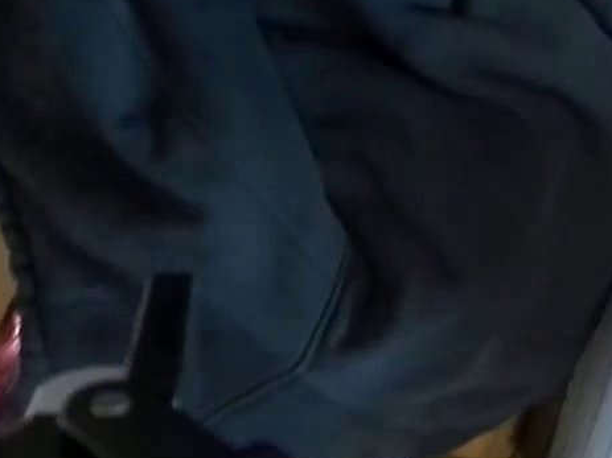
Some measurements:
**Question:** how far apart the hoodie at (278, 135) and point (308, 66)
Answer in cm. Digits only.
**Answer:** 4.4

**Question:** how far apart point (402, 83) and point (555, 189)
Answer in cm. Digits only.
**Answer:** 10.2

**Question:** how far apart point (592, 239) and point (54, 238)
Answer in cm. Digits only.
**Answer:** 30.3

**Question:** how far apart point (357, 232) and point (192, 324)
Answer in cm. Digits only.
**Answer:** 9.9

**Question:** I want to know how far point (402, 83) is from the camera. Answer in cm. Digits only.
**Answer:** 50.1

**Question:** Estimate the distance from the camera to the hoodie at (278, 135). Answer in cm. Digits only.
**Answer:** 48.1

